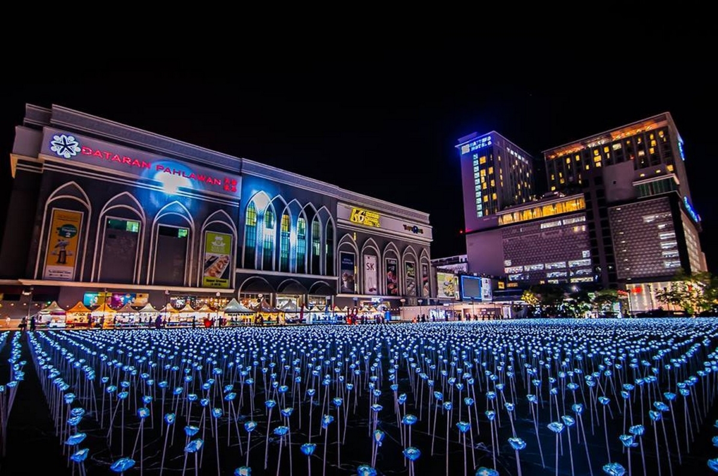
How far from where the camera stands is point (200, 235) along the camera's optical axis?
47.7 m

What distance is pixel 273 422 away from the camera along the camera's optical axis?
20.6ft

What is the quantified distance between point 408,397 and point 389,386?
118cm

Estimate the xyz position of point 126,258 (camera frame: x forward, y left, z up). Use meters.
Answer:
(42.03, 27.48, -2.37)

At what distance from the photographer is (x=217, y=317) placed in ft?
143

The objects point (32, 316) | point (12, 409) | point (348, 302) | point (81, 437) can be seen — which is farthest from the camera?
point (348, 302)

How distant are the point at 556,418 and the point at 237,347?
11.4 metres

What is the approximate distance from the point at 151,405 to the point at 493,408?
674 cm

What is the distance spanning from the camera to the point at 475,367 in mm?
12070

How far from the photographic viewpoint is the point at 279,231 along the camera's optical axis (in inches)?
2221

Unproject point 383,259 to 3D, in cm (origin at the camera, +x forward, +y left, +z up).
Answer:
(7038, -480, -432)

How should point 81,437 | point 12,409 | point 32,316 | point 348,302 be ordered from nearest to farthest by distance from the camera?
point 81,437 → point 12,409 → point 32,316 → point 348,302

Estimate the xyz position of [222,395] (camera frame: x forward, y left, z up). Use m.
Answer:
(8.05, 3.08, -3.57)

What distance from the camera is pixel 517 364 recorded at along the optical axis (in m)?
12.5

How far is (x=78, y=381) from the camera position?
8242 millimetres

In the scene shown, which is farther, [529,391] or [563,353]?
[563,353]

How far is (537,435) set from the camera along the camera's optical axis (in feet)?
17.1

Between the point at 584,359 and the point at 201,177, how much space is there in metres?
48.9

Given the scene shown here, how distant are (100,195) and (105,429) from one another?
44125mm

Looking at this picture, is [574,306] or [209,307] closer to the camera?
[209,307]

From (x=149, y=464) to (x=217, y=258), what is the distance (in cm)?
4692

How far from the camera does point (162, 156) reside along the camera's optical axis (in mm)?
46562

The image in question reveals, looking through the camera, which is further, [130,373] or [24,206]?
[24,206]
